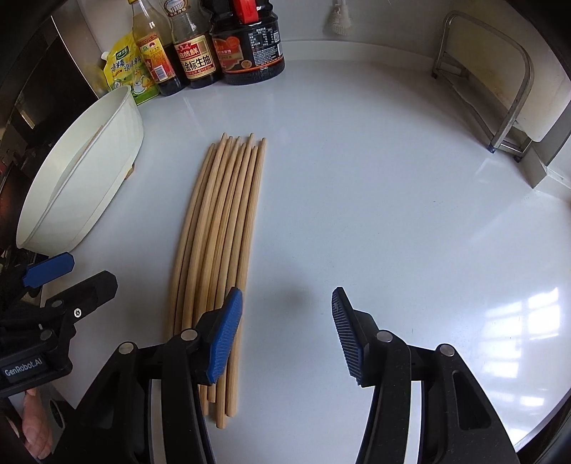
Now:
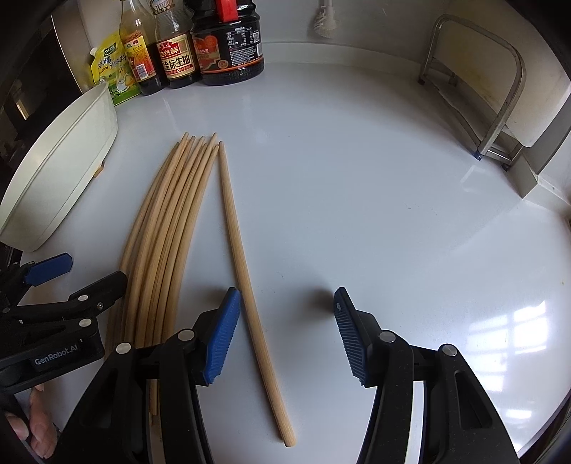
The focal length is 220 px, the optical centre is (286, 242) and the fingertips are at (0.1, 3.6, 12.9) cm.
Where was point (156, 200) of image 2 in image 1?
[205, 199]
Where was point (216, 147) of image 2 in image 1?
[255, 147]
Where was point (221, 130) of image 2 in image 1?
[256, 130]
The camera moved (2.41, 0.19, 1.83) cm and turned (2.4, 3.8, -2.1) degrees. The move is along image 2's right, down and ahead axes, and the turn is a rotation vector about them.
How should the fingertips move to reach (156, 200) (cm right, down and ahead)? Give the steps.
Match in image 1: (205, 199)
Lens distortion: too large to triangulate
Depth ≈ 15.0 cm
Right of the camera ≈ -10.3 cm
Down from the camera ≈ -3.3 cm
From the fingertips = (right, down, depth) − fingertips = (-10.3, -3.3, 15.0) − (0.1, 3.6, 12.9) = (-10.4, -6.9, 2.1) cm
Would the fingertips close on that exact spot? no
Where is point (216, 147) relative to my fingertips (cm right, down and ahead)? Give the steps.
Match in image 1: (255, 147)
Lens distortion: too large to triangulate
Depth ≈ 17.9 cm
Right of the camera ≈ -6.4 cm
Down from the camera ≈ -8.6 cm
From the fingertips = (right, down, depth) − fingertips = (-6.4, -8.6, 17.9) − (0.1, 3.6, 12.9) = (-6.5, -12.2, 5.0) cm
Would the fingertips close on that exact spot? no
